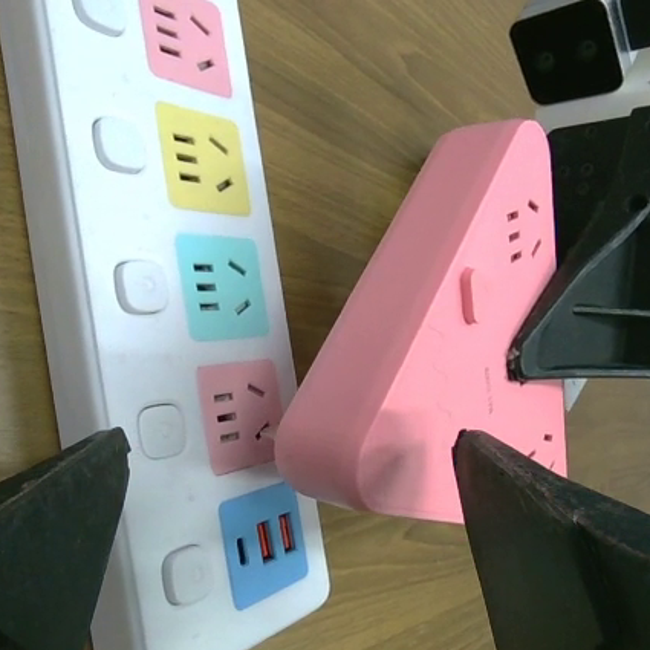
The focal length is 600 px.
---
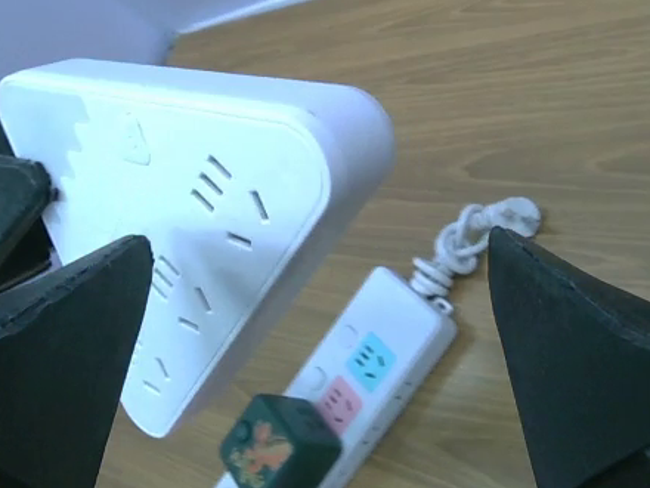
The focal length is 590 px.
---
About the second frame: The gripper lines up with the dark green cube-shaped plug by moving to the left.
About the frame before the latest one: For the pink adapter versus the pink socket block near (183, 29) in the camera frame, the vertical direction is down.
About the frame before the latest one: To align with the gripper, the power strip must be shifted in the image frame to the right.
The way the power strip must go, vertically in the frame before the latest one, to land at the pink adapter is down.
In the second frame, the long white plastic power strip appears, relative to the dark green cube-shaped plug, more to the right.
